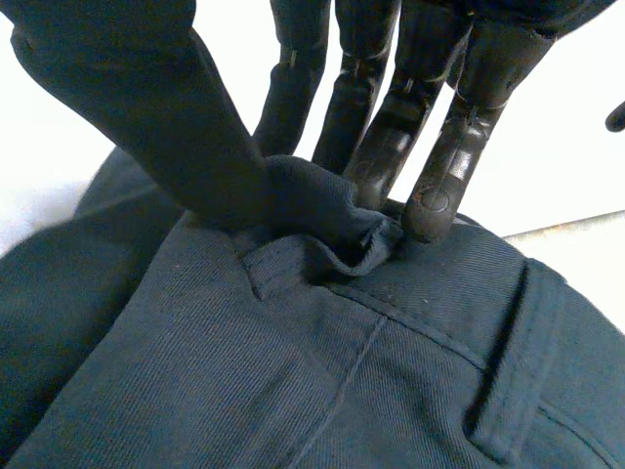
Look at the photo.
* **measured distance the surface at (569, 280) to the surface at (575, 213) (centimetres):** 15
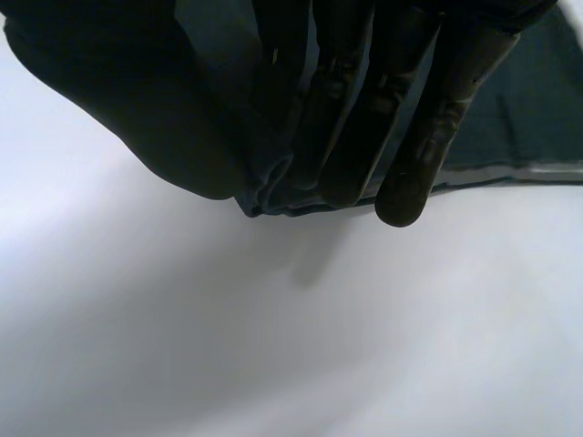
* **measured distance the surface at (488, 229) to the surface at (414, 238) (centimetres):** 8
